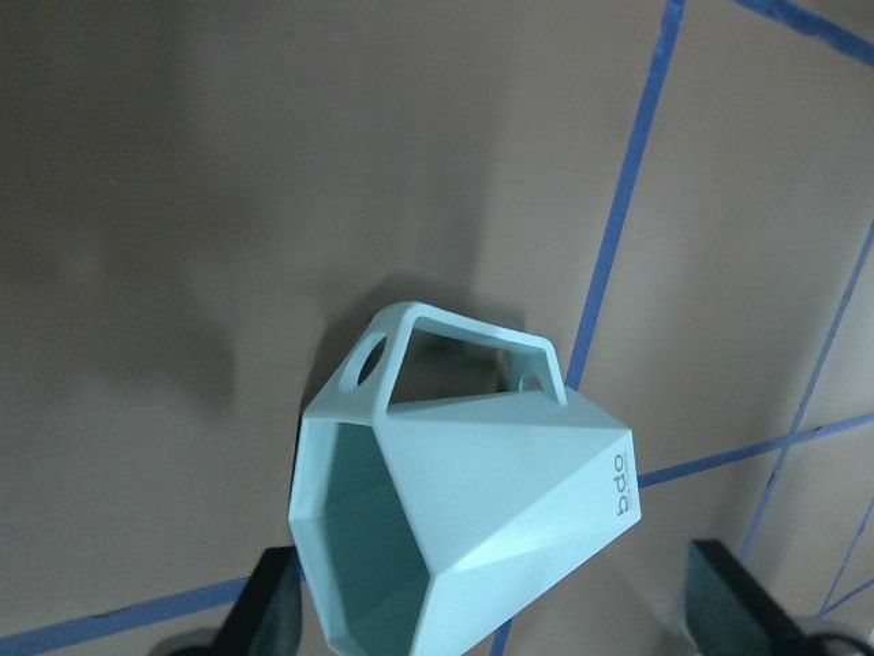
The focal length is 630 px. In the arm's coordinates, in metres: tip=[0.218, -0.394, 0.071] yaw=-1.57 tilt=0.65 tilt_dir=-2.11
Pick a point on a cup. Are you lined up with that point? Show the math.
Cup: at (464, 520)
Spot straight below the gripper: (471, 539)
Gap right in the image ≈ 0.002 m
Gap up in the image ≈ 0.002 m
Image right, in the arm's axes = (cos(yaw), sin(yaw)) = (cos(-1.57), sin(-1.57)) = (0.001, -1.000)
Image up, in the arm's axes = (-sin(yaw), cos(yaw)) = (1.000, 0.001)
Move = gap right × image right + gap up × image up = 0.002 × (0.001, -1.000) + 0.002 × (1.000, 0.001) = (0.002, -0.002) m
Goal = tip + move = (0.218, -0.394) + (0.002, -0.002) = (0.220, -0.396) m
Length of the move = √(0.002² + (-0.002)²) = 0.003 m
Lined up (within 0.02 m)? 0.003 < 0.02, so yes
